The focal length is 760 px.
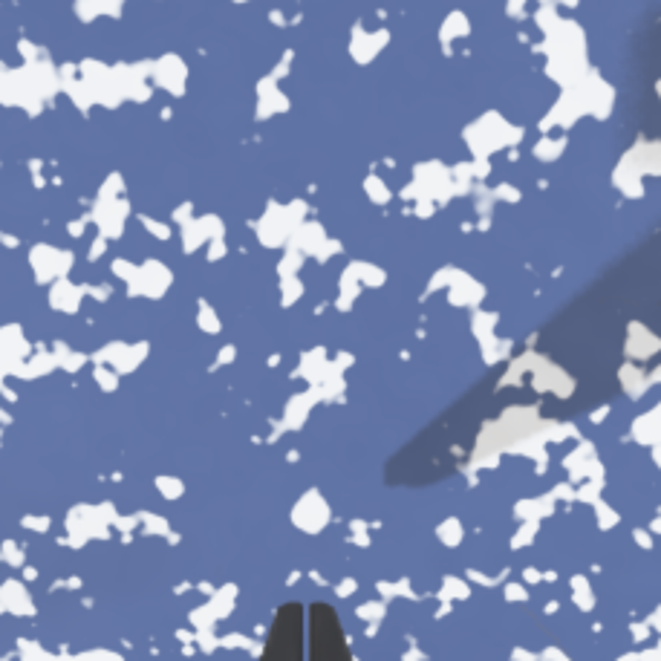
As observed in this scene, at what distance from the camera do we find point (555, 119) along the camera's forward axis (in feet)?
0.391

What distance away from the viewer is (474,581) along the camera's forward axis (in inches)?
5.51

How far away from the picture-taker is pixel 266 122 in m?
0.119

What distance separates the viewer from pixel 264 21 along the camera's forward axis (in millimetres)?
115

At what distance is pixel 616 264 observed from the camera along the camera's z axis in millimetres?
125

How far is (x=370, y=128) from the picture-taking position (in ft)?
0.391
